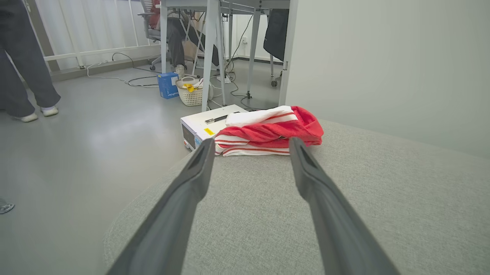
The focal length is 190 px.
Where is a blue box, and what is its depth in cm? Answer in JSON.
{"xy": [167, 78], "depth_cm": 140.9}
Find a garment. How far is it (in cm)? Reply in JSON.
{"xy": [255, 135], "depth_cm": 30.6}
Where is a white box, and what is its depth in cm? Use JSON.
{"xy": [198, 131], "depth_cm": 76.0}
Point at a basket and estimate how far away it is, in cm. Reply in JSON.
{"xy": [191, 98], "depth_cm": 130.4}
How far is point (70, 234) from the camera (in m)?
0.551
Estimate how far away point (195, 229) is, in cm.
21.9
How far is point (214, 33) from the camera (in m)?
0.954
